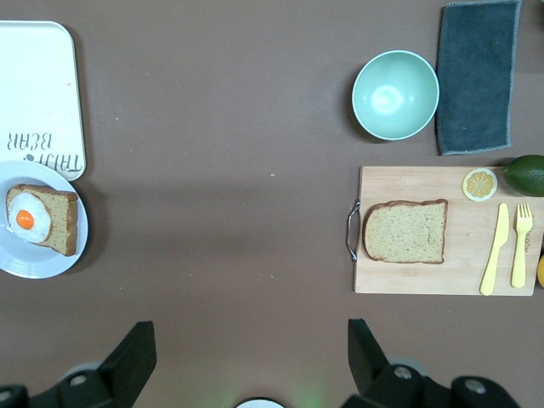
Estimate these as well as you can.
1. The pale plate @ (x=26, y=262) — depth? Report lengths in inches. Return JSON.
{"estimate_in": 23.9}
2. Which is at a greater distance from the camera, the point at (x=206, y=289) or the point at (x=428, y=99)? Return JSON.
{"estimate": "point at (x=206, y=289)"}
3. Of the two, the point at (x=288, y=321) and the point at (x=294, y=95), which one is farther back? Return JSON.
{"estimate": "point at (x=288, y=321)"}
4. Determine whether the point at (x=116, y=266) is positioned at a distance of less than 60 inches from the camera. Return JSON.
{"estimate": true}
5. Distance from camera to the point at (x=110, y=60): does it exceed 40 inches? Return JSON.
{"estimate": false}
